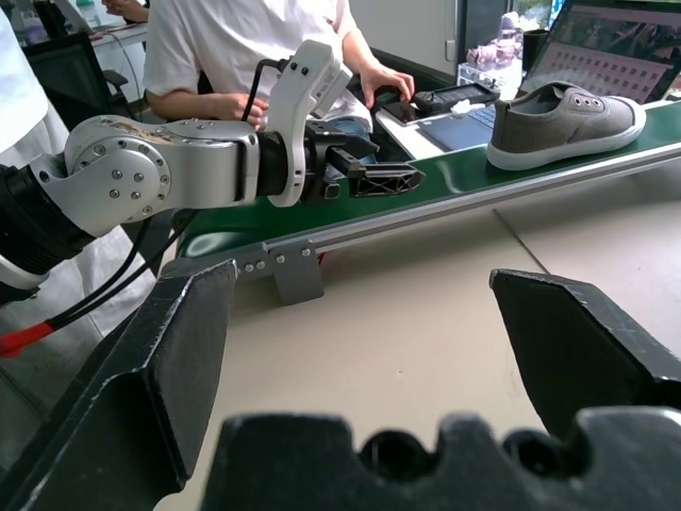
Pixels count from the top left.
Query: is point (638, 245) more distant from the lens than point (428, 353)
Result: Yes
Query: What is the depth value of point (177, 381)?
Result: Roughly 66 mm
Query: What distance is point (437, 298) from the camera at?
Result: Roughly 361 mm
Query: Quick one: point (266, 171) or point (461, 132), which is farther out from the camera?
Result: Point (461, 132)
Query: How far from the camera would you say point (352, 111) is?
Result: Roughly 992 mm
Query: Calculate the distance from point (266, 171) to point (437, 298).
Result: Roughly 181 mm
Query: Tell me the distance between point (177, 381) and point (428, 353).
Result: Roughly 273 mm
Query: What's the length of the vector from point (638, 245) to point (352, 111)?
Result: Roughly 729 mm
